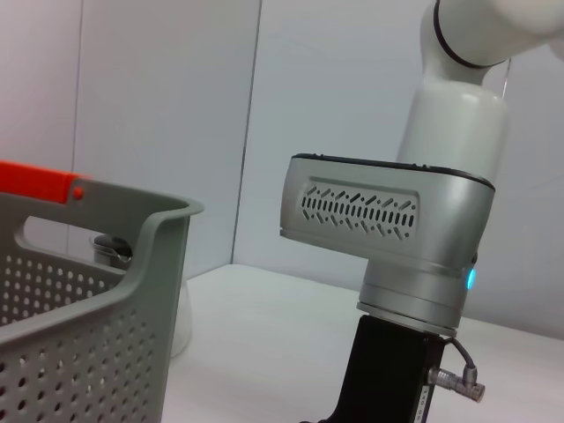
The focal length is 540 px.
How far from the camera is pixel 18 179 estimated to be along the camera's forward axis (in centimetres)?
41.4

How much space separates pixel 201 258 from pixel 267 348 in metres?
0.279

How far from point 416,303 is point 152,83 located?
46.8cm

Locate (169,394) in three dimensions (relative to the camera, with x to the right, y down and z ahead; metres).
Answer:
(-0.095, 0.160, 0.482)

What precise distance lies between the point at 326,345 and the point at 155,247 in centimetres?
39.1

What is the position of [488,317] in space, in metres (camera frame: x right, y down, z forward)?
(0.320, 0.155, 0.816)

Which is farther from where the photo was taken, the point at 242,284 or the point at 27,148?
the point at 242,284

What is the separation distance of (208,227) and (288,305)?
7.47 inches

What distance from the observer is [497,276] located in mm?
805

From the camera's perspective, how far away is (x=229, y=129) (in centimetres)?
85.8

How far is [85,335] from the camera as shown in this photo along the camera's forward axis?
0.254 m

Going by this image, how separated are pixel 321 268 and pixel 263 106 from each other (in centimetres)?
28.8

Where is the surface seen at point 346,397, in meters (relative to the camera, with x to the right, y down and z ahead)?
(0.045, 0.115, 0.341)

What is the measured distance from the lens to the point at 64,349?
0.244 meters

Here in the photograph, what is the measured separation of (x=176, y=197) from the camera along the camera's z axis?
35.5 centimetres

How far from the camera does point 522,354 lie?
0.691 m

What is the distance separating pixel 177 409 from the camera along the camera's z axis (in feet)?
1.503

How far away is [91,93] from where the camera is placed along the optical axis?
0.571m

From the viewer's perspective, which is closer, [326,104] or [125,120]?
[125,120]

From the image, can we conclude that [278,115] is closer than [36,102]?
No

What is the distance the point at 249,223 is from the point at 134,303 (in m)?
0.642

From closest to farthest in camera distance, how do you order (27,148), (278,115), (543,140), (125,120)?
(27,148) → (125,120) → (543,140) → (278,115)

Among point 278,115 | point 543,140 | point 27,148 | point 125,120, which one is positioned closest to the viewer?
point 27,148
